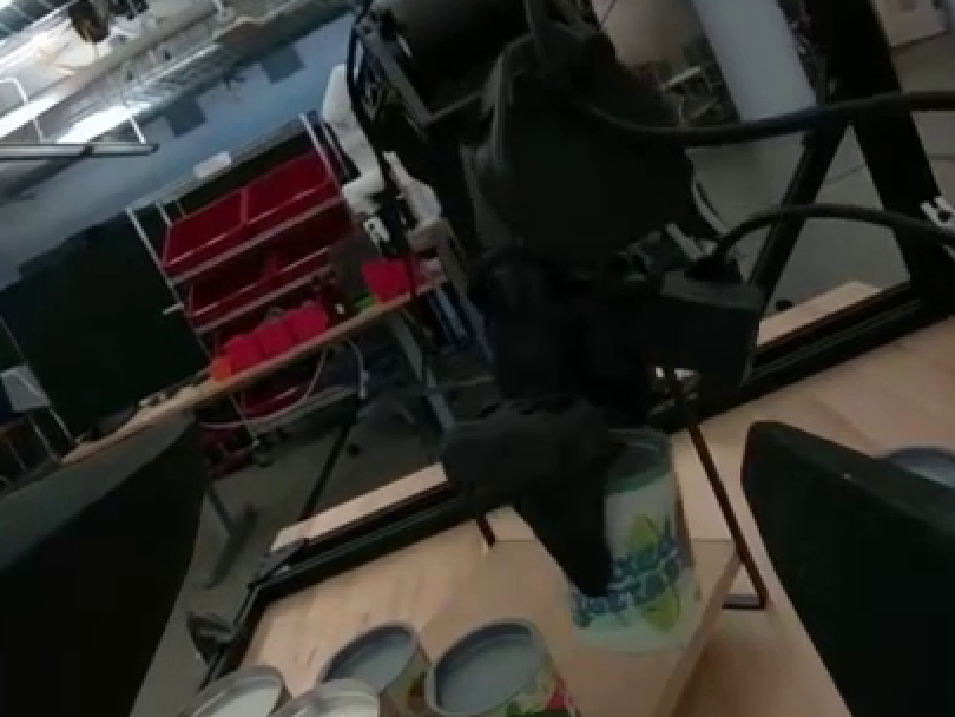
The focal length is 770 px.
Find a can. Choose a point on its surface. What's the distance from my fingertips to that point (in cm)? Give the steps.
Where the fingertips would meet: pixel (495, 462), depth ≈ 11.0 cm
Can: pixel (496, 687), depth ≈ 36.5 cm
Ahead = object depth - fingertip depth = 36.5 - 11.0 = 25.5 cm
Right of the fingertips ≈ 2.4 cm
Down from the fingertips ≈ 15.3 cm
Total distance = sqrt(ahead^2 + right^2 + down^2) = sqrt(25.5^2 + 2.4^2 + 15.3^2) = 29.8 cm
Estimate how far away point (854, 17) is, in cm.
63.8
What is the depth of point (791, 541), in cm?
9.8
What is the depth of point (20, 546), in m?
0.065
